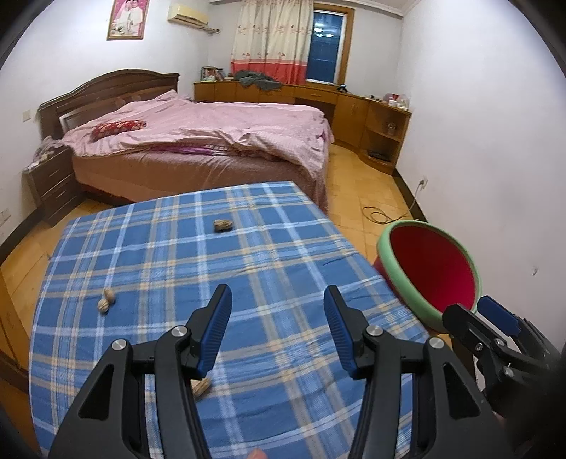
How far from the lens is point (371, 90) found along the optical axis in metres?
2.582

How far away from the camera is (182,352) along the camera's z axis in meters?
0.067

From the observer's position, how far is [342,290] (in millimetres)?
279

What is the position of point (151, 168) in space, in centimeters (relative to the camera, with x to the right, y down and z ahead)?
(-66.3, -33.6, 94.3)

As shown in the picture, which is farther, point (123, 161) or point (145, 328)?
point (123, 161)

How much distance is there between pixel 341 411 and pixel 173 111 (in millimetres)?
2325

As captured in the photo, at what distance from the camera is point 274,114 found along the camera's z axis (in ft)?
5.020

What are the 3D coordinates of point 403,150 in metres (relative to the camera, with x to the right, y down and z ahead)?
(1.346, -0.907, 1.971)

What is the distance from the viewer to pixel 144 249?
11.74 inches

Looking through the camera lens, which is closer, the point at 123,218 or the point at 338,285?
the point at 338,285

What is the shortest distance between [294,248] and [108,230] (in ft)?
1.150

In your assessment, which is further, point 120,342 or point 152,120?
point 152,120

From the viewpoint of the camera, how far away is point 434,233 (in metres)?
0.387

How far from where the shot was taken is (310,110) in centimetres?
180.5

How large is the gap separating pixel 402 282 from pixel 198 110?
204.5 centimetres

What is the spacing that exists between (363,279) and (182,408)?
0.980 ft

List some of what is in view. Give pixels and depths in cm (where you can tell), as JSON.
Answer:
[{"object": "pink quilt", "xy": [212, 141], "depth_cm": 90.1}, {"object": "cable", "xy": [379, 212]}, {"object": "blue plaid cloth", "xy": [269, 268], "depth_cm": 30.0}, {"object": "nightstand", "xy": [53, 180]}]

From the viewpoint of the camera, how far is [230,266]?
0.296 meters
